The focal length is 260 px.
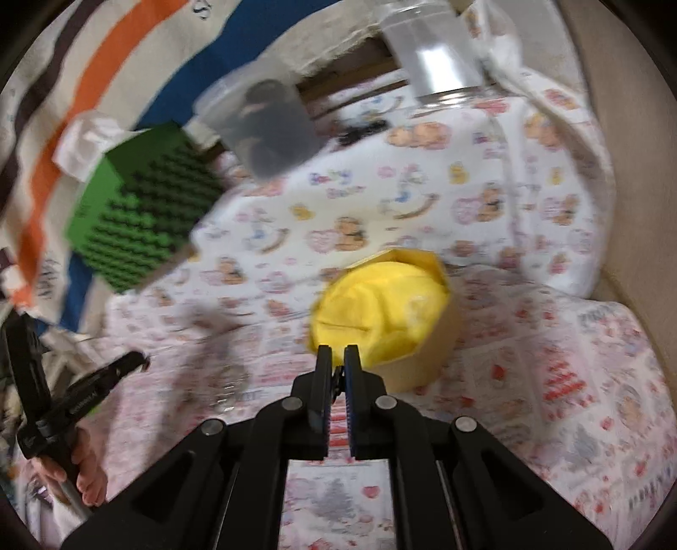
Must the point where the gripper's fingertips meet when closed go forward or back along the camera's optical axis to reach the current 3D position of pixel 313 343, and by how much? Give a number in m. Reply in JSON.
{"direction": "forward", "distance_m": 0.073}

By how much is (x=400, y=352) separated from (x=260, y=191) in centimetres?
16.9

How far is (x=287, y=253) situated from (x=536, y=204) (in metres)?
0.243

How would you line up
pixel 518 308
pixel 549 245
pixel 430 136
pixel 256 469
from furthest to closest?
pixel 549 245, pixel 518 308, pixel 430 136, pixel 256 469

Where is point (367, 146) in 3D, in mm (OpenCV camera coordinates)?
(23, -102, 170)

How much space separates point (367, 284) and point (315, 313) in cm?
5.3

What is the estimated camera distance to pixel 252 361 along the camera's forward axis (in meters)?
0.272

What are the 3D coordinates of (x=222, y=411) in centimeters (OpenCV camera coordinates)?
(-12.3, 13.5, 23.7)

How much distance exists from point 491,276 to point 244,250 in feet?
0.785

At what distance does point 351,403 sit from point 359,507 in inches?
4.53

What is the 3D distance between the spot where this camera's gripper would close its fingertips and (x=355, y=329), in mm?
81

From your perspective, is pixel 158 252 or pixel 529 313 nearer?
pixel 529 313

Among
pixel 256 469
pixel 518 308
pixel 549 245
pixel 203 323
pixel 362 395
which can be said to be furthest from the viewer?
pixel 203 323

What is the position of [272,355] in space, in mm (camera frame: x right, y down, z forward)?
(-69, 75, 267)

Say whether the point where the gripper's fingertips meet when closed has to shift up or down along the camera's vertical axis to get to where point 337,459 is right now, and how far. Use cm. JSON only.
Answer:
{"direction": "down", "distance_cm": 8.8}

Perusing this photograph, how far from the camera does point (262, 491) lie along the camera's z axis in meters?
0.041

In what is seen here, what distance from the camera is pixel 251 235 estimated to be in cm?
23.1

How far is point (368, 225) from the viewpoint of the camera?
0.216m

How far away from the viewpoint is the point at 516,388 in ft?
0.446

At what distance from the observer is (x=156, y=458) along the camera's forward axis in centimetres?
21.0

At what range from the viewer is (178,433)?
23.2 centimetres

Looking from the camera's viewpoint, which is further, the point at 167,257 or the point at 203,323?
the point at 203,323

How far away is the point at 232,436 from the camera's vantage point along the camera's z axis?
0.210 ft

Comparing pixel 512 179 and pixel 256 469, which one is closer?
pixel 256 469

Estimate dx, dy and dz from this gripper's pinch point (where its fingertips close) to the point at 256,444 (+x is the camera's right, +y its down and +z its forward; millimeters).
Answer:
(-22, 5, -73)

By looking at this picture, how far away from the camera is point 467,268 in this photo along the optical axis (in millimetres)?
234

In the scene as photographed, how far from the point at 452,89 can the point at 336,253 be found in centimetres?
19.4
